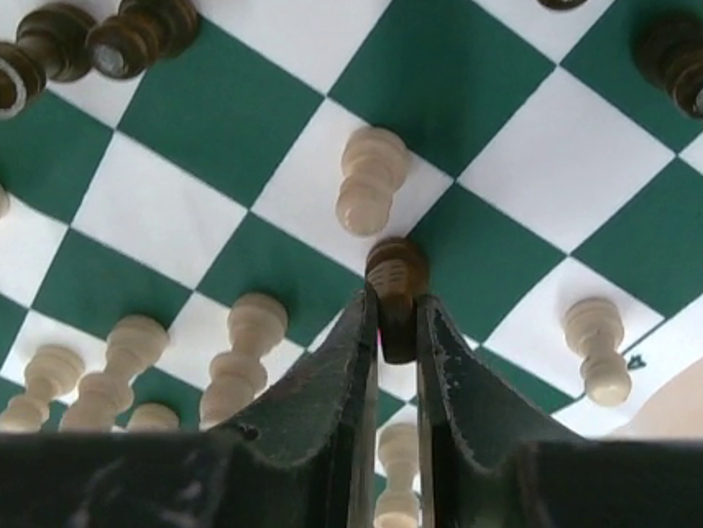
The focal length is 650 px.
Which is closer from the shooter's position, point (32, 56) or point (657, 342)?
point (32, 56)

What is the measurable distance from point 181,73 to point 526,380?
0.420ft

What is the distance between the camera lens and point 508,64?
13.7 cm

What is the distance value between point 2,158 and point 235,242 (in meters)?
0.062

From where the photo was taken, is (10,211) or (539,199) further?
(10,211)

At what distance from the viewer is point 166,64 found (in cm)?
14.9

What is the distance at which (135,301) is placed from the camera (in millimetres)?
196

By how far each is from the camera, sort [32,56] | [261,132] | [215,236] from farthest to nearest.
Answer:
[215,236], [261,132], [32,56]

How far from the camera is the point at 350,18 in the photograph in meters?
0.136

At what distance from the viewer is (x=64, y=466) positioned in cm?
3.5

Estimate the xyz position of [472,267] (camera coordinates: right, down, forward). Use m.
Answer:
(0.032, 0.001, 0.171)

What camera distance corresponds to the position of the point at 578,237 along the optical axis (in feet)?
0.526

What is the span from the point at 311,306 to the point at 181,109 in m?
0.065

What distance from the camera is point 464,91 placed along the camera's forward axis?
142 millimetres

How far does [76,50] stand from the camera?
0.460 ft

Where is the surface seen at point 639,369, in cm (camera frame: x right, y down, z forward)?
(8.5, 3.1, 18.5)

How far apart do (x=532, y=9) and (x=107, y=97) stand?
0.328ft
